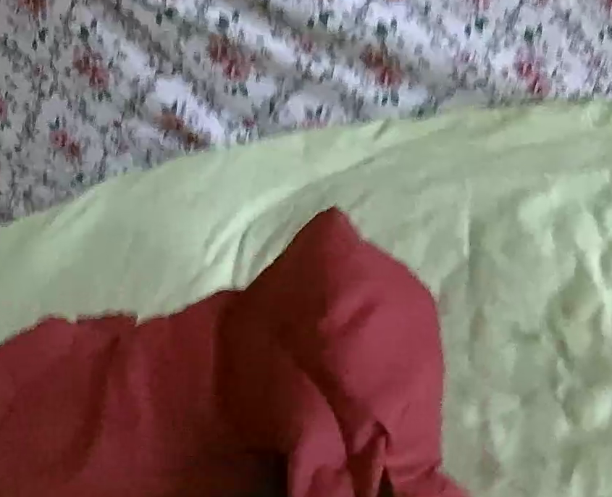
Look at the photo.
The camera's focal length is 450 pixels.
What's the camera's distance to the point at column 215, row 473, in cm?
11.5 cm
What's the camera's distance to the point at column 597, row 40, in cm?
35.5 cm
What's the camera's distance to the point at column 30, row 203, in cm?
51.8 cm
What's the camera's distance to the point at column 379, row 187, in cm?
36.9 cm
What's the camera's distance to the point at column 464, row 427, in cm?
20.5 cm
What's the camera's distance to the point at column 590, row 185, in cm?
30.4 cm
